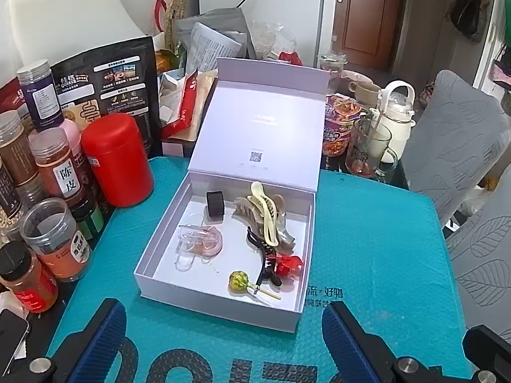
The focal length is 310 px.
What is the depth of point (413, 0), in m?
2.308
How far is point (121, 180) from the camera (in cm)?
50.5
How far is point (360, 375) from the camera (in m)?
0.075
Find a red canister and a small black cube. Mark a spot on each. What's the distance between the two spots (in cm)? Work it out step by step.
Red canister: at (113, 148), depth ≈ 45.9 cm
Small black cube: at (215, 204), depth ≈ 49.8 cm
Offset in the image plane ≈ 18.7 cm
Depth offset = 49.8 - 45.9 = 3.9 cm
Distance = sqrt(offset in the image plane^2 + depth offset^2) = sqrt(18.7^2 + 3.9^2) = 19.1 cm
